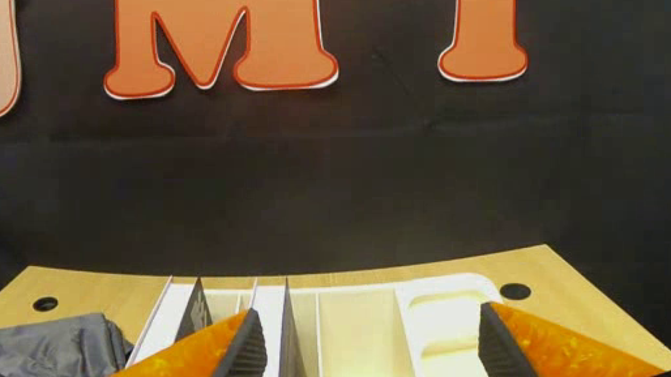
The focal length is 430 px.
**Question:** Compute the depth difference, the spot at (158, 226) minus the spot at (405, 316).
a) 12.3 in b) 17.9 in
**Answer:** a

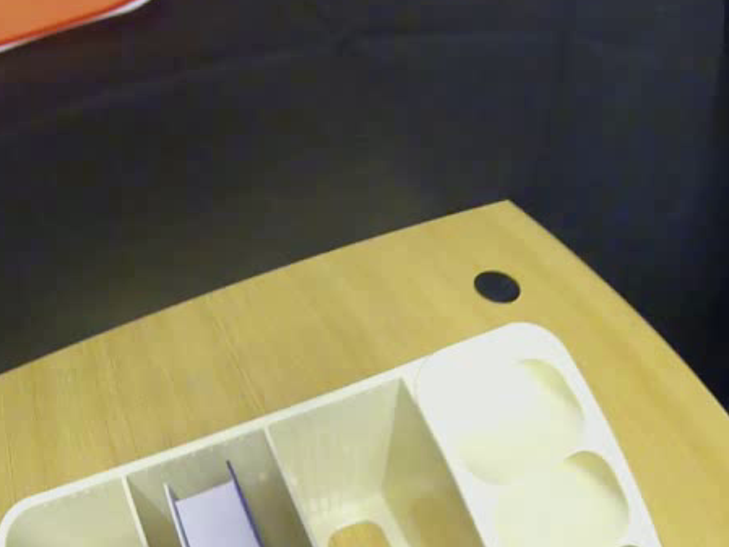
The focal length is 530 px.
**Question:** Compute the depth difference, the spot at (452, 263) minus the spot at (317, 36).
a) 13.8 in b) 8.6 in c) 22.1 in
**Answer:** b

